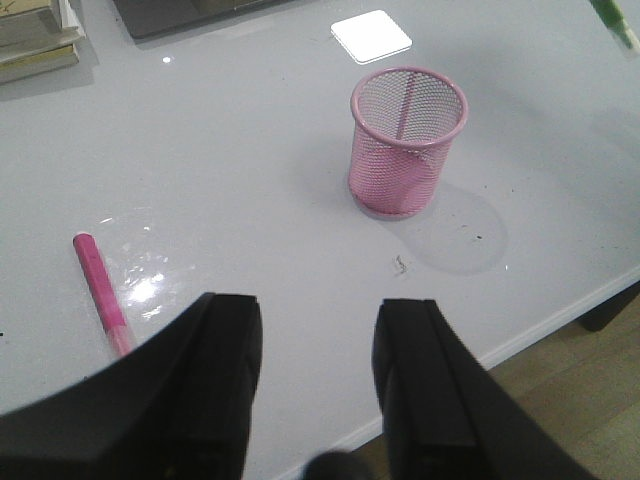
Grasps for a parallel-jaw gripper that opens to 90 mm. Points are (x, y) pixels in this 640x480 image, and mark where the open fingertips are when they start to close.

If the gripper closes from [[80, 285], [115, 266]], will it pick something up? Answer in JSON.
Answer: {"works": true}

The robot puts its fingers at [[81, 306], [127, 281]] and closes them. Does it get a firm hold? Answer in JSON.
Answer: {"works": true}

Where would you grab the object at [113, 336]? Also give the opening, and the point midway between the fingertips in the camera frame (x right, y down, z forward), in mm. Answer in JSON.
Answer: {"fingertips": [[81, 305], [128, 283]], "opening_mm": 37, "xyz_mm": [-170, 60, 390]}

